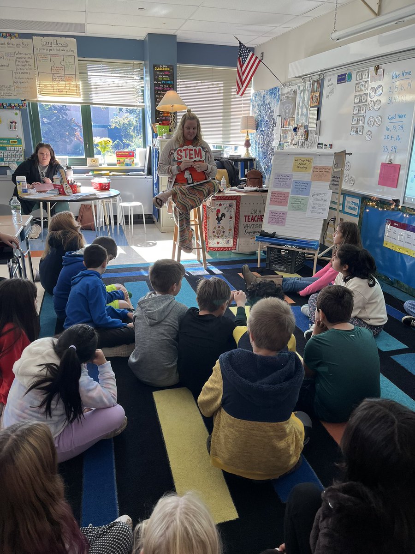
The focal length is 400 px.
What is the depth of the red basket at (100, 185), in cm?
487.9
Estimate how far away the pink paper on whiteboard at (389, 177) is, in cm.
389.8
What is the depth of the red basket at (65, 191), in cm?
455.1
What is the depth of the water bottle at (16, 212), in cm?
368.0
